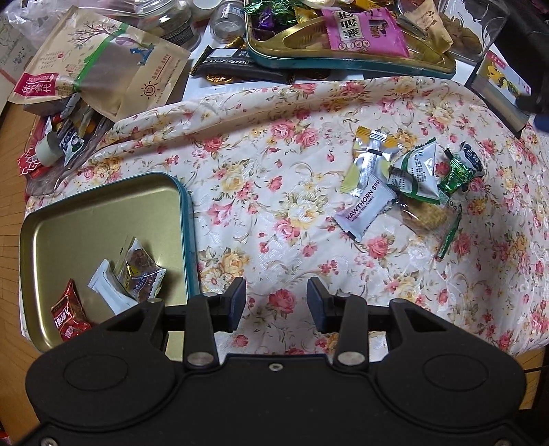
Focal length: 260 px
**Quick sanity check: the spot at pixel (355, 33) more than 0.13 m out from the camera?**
yes

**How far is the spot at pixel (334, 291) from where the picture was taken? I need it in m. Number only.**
0.234

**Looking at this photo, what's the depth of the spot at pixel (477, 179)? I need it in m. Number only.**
0.247

